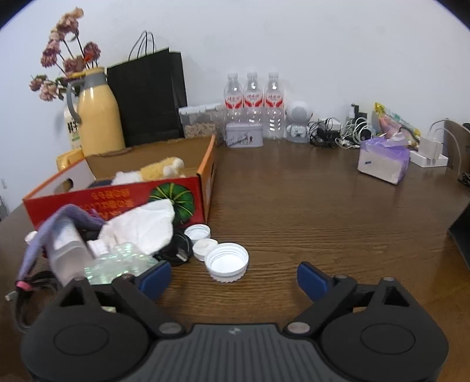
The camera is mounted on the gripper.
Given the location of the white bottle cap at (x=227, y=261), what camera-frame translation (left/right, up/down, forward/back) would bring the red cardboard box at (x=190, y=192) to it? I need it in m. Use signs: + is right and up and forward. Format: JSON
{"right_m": 0.044, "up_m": -0.067, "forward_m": -0.045}
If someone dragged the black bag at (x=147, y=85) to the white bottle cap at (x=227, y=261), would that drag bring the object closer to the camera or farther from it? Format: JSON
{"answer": "closer"}
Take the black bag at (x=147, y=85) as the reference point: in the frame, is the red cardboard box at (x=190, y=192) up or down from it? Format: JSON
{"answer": "down"}
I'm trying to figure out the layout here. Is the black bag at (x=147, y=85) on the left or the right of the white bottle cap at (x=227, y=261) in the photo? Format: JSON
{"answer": "left"}
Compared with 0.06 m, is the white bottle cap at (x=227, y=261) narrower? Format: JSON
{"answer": true}
